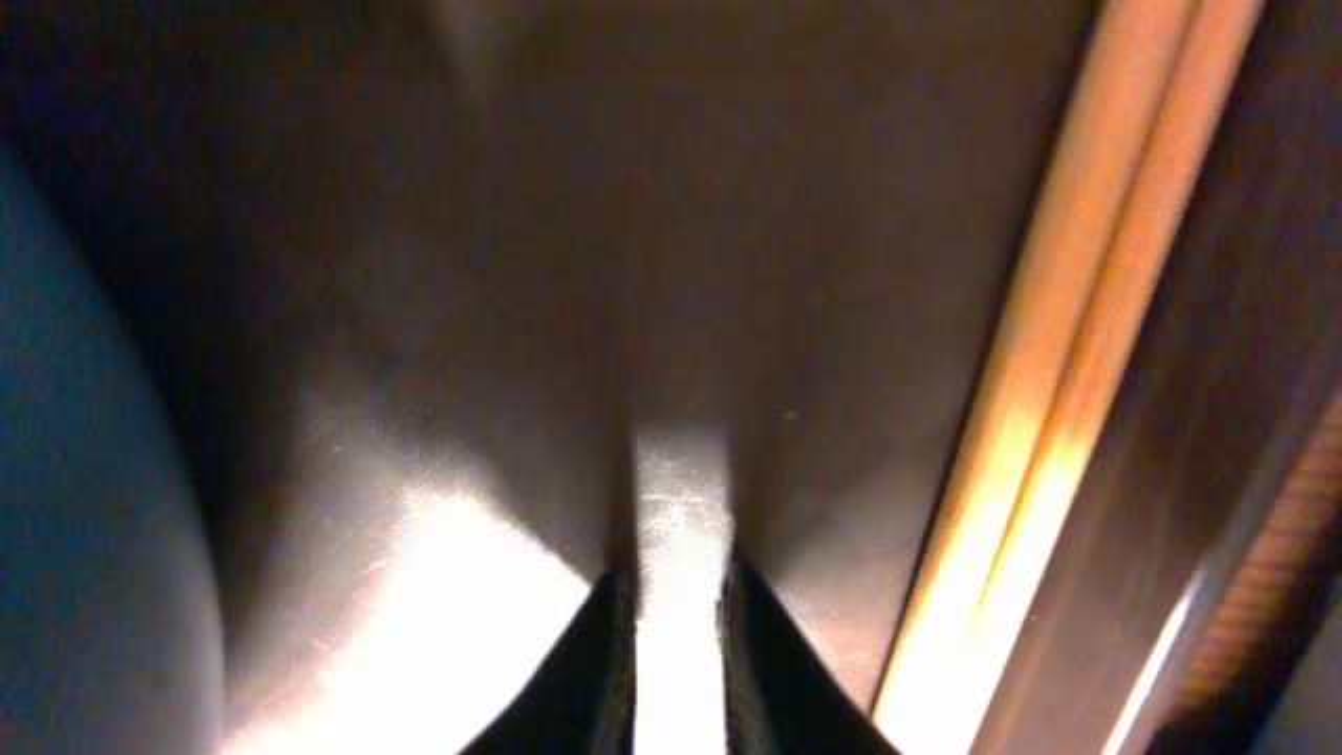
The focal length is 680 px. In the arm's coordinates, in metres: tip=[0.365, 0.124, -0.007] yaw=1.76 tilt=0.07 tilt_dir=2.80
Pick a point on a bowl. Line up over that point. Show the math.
Bowl: at (87, 422)
Going straight down, the gripper lands at: (663, 616)
Error right in the image: about -0.057 m
Error up in the image: about 0.038 m
Image right, in the arm's axes = (cos(yaw), sin(yaw)) = (cos(1.76), sin(1.76)) = (-0.188, 0.982)
Image up, in the arm's axes = (-sin(yaw), cos(yaw)) = (-0.982, -0.188)
Move = error right * image right + error up * image up = -0.057 * (-0.188, 0.982) + 0.038 * (-0.982, -0.188) = (-0.027, -0.063) m
New position = tip + move = (0.365, 0.124) + (-0.027, -0.063) = (0.338, 0.061) m
Length of the move = sqrt((-0.027)^2 + (-0.063)^2) = 0.069 m
Lined up already (within 0.02 m)? 0.069 >= 0.02, so no
